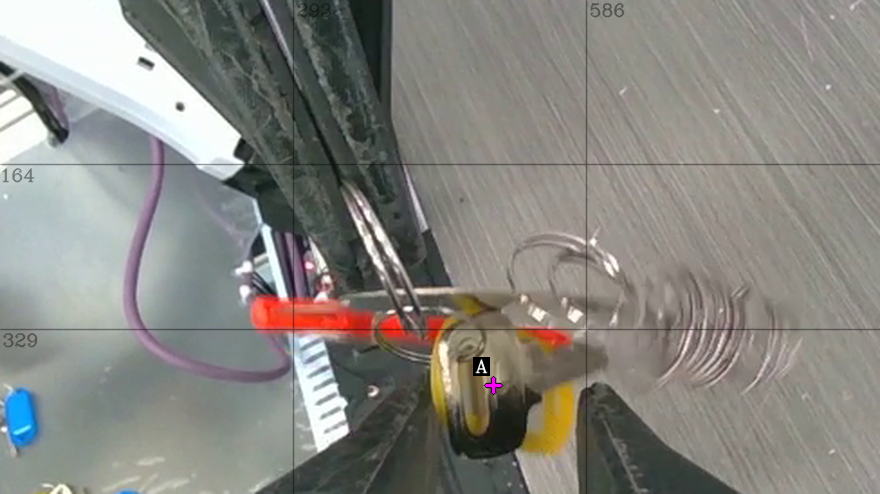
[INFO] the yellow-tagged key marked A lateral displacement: left 0.2 centimeters
